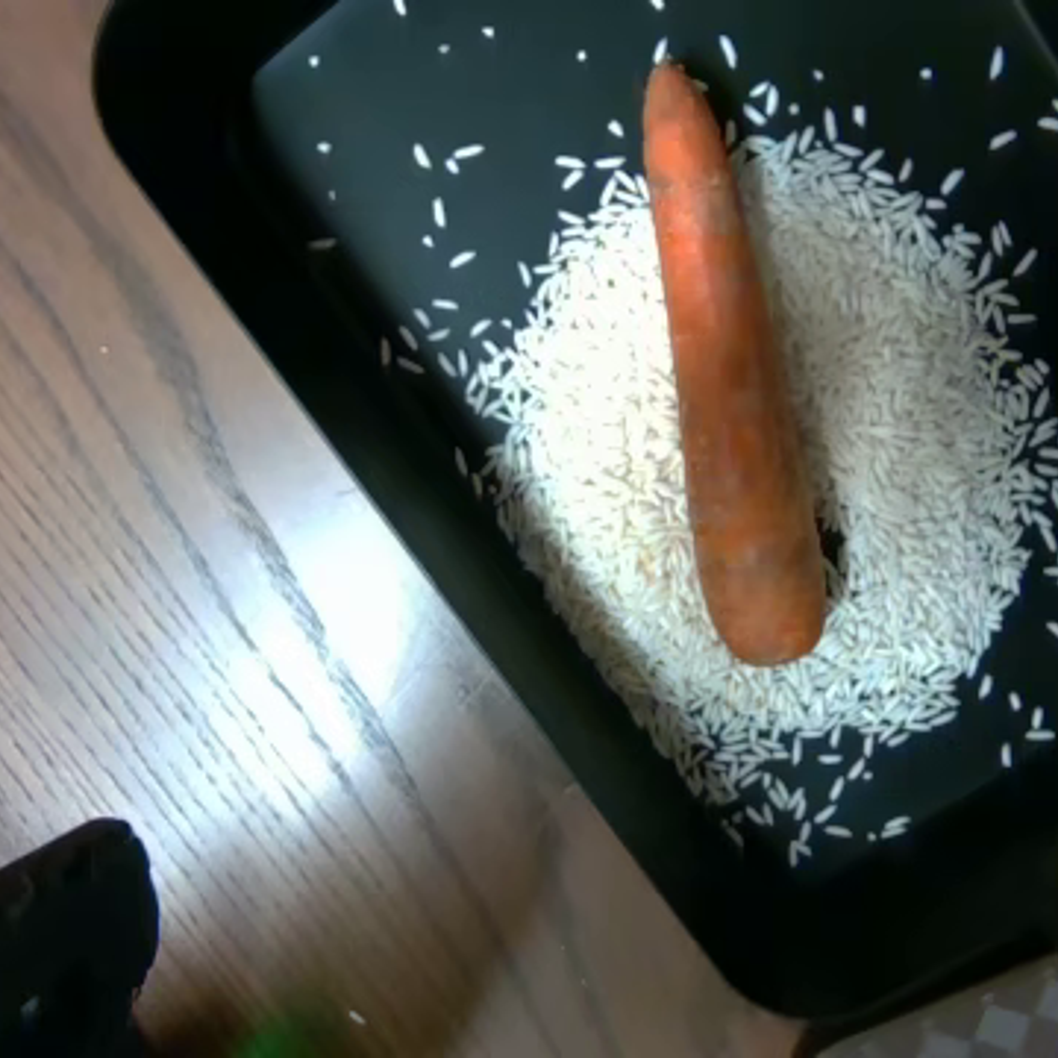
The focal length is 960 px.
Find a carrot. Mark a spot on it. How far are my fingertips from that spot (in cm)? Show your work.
Where the fingertips would meet: at (582, 868), depth ≈ 9.5 cm
Carrot: at (750, 501), depth ≈ 21.0 cm
Forward = object depth − fingertip depth = 21.0 − 9.5 = 11.5 cm
Right of the fingertips ≈ 3.6 cm
Down from the fingertips ≈ -4.0 cm
Total distance = √(forward² + right² + down²) = √(11.5² + 3.6² + (-4.0)²) = 12.7 cm
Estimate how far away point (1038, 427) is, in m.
0.226
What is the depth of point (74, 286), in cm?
24.1
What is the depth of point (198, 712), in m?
0.263
